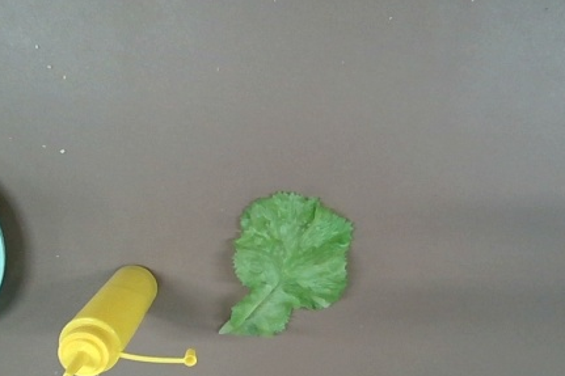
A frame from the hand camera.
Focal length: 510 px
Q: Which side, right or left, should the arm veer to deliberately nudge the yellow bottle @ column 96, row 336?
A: left
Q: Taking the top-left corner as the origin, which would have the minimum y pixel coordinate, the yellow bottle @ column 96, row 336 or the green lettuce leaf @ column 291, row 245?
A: the green lettuce leaf
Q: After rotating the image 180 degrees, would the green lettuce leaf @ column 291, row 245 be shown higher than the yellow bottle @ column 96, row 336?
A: no
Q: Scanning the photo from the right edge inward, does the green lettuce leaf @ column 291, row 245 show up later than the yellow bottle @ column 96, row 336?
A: no
